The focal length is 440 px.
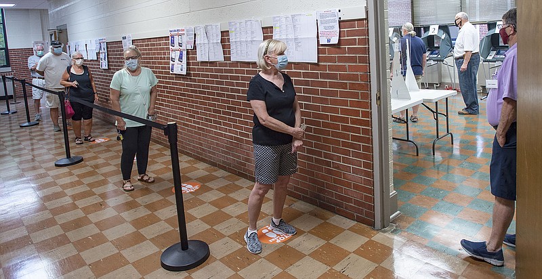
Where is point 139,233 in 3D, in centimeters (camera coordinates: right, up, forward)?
(-111, -80, 369)

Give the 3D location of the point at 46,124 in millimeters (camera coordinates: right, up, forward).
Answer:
(-4667, 303, 9086)

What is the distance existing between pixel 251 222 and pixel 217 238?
39cm

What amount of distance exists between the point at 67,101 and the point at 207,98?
2798 mm

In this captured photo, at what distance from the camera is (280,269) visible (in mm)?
3000

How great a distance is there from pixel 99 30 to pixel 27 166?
3.30 m

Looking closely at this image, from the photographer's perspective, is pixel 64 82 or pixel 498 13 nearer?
pixel 64 82

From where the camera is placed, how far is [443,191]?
4152 millimetres

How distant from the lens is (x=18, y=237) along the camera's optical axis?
3.76 m

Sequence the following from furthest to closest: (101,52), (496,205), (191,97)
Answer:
(101,52)
(191,97)
(496,205)

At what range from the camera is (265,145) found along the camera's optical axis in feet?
10.4

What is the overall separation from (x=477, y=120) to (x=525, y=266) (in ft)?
18.0

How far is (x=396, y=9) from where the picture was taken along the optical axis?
11836 millimetres

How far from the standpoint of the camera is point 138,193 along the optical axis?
15.4 feet

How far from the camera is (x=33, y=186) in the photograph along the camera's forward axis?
512cm

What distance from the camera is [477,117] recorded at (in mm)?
7098

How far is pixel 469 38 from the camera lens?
23.7ft

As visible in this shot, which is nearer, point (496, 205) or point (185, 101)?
point (496, 205)

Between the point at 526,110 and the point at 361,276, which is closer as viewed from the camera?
the point at 526,110

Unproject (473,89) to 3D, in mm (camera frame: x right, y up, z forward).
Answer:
(3372, 828, 7266)

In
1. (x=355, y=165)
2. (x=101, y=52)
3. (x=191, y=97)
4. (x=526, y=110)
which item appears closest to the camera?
(x=526, y=110)

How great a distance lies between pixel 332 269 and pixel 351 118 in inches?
47.0

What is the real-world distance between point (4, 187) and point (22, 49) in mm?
11421
